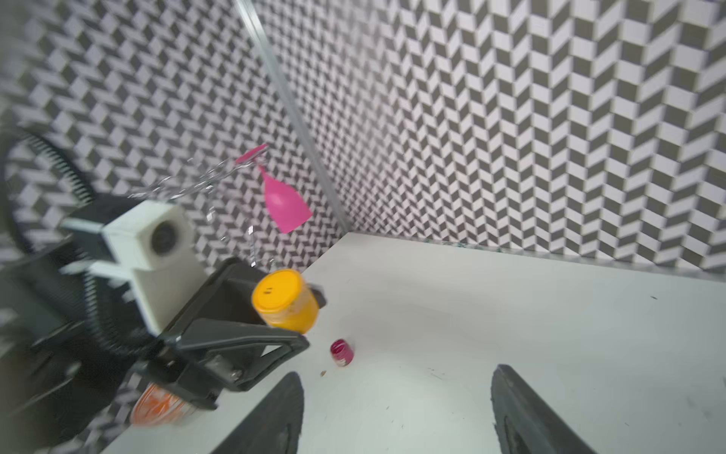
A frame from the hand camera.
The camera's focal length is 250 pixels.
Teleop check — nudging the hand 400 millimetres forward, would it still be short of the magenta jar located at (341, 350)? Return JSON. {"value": false}
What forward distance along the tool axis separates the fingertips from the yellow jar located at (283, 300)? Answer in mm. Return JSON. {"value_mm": 64}
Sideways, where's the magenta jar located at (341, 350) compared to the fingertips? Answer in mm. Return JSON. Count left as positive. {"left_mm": 75}
